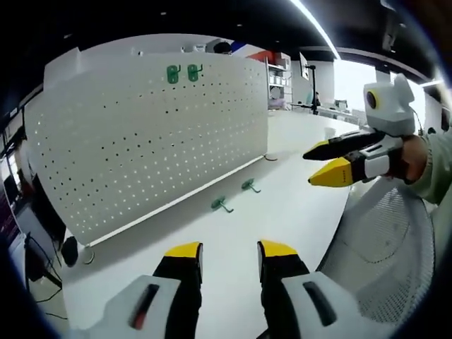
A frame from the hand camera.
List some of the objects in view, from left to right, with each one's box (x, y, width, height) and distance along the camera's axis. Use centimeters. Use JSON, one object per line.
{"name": "green hook", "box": [167, 65, 14, 19], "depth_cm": 25.3}
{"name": "green hook", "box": [187, 64, 16, 18], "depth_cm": 28.1}
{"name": "green hook", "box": [211, 196, 23, 17], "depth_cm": 35.7}
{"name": "green hook", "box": [242, 178, 19, 16], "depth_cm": 41.4}
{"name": "black tripod", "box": [296, 65, 23, 50], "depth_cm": 180.7}
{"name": "white cup", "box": [324, 127, 12, 13], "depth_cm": 67.6}

